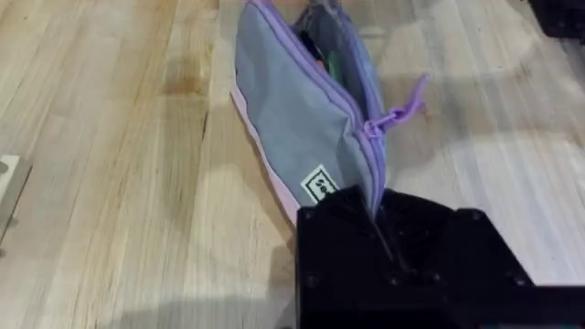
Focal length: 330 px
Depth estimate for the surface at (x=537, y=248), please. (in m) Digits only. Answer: 0.274
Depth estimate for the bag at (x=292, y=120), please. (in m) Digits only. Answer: 0.210
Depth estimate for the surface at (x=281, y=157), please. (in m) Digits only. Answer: 0.219
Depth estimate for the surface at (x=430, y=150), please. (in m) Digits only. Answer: 0.308
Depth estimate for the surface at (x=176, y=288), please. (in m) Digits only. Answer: 0.238
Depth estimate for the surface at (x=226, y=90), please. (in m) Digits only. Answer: 0.319
